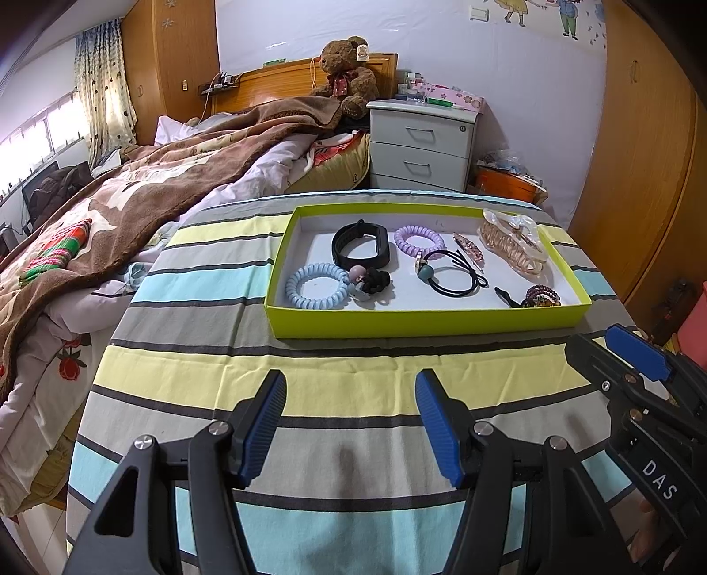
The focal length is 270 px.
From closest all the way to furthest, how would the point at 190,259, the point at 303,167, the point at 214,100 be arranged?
the point at 190,259 < the point at 303,167 < the point at 214,100

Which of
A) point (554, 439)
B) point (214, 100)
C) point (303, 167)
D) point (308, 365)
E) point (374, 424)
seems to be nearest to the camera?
point (554, 439)

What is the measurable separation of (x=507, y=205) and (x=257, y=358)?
0.41 meters

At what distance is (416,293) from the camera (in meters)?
0.23

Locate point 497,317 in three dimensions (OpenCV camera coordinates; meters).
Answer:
(0.108, 0.010, 0.179)

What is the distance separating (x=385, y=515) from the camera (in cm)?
11.5

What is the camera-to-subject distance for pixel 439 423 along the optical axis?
85 millimetres

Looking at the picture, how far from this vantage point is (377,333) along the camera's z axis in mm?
192

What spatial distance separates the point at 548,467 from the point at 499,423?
10.9 centimetres

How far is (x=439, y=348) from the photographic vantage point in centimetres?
19.0

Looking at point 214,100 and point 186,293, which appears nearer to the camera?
point 186,293

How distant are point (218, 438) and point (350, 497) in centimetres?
9.5

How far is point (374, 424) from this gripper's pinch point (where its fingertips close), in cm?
4.8

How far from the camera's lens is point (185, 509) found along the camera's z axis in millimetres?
108

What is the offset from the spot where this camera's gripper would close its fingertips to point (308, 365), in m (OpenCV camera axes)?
(-0.029, 0.007, 0.053)

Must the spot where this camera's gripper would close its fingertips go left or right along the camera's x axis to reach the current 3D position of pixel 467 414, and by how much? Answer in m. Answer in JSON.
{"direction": "right", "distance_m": 0.041}

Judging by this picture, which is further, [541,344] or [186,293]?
[186,293]

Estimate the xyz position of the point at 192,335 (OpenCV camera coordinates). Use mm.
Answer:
(-133, 26, 201)

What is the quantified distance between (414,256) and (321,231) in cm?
10.7

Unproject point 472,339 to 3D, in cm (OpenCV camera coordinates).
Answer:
(9.5, 2.7, 19.5)

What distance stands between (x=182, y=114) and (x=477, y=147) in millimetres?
1965

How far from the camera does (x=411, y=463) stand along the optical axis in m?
0.14

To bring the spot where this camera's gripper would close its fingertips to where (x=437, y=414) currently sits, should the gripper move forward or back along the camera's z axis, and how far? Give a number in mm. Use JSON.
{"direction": "back", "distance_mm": 42}

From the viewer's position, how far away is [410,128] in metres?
0.82

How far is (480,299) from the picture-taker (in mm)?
221

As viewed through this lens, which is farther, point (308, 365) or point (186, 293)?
point (186, 293)

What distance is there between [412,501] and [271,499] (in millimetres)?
80
